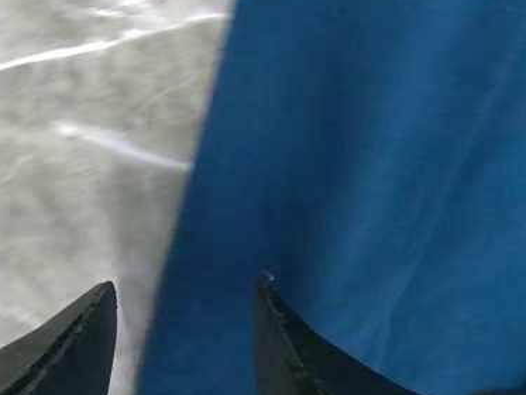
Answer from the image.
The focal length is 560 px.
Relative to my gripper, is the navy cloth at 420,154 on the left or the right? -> right
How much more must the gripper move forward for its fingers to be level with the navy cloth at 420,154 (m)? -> 0.023
